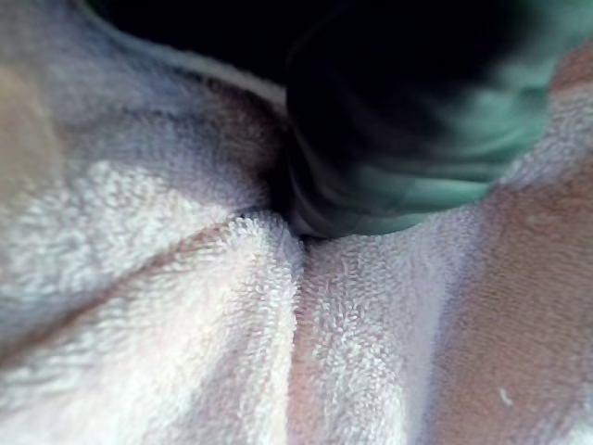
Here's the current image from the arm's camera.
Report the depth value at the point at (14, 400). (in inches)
about 2.0 inches
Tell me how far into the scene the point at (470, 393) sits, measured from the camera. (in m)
about 0.079 meters
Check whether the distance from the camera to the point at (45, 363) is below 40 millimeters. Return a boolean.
false
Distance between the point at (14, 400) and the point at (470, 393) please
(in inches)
about 4.2 inches
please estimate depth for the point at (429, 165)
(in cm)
about 6.3 centimeters
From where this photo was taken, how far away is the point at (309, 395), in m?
about 0.075 meters
